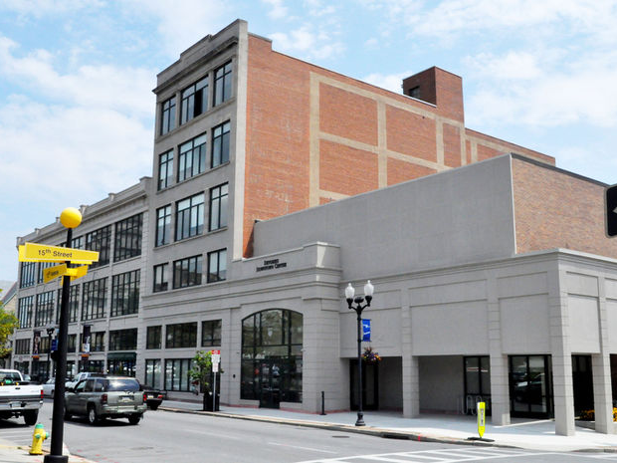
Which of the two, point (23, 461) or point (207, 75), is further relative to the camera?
point (207, 75)

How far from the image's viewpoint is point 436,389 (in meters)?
33.1

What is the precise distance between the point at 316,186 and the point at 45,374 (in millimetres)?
40360

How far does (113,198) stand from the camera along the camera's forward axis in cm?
5921

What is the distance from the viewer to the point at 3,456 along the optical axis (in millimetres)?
15332

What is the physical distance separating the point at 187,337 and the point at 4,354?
17.9 metres

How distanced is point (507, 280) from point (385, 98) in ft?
84.2

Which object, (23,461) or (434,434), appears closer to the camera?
(23,461)

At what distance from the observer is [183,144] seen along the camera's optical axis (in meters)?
50.4

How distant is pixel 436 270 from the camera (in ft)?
100

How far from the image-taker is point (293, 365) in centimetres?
3580

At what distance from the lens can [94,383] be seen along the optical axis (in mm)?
26824

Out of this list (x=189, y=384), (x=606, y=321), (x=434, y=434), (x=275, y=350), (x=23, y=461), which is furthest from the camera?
(x=189, y=384)

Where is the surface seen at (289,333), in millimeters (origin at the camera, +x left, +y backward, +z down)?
(1068, -36301, 5571)

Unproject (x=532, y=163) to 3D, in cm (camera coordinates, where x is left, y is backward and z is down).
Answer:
(-999, -2962, -302)

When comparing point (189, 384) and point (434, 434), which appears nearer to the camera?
point (434, 434)

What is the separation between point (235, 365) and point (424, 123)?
24857 millimetres

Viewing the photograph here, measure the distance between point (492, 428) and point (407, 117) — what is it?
3042 cm

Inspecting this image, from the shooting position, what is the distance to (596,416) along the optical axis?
25986 mm

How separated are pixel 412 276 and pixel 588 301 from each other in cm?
788

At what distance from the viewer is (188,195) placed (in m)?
48.5

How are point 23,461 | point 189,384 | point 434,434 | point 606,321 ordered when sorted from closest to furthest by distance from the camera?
point 23,461, point 434,434, point 606,321, point 189,384

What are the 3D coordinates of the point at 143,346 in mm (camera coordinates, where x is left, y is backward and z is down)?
(12787, -51156, 8882)
